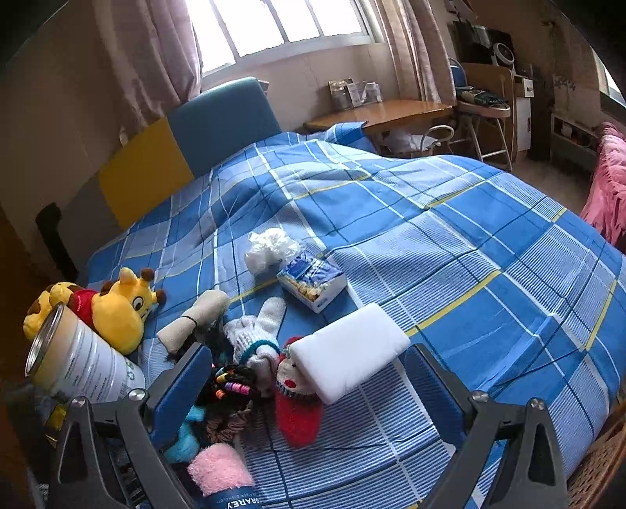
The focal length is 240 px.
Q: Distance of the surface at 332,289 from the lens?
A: 26.6 centimeters
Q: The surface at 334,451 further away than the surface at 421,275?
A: no
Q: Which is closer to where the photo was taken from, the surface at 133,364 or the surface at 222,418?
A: the surface at 222,418
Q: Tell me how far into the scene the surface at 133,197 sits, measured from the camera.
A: 71.1 centimeters
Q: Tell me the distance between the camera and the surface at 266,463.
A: 16.4 centimeters
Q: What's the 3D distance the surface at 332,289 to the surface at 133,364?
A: 31.3 centimeters
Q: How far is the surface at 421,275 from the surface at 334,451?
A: 20.5 centimeters
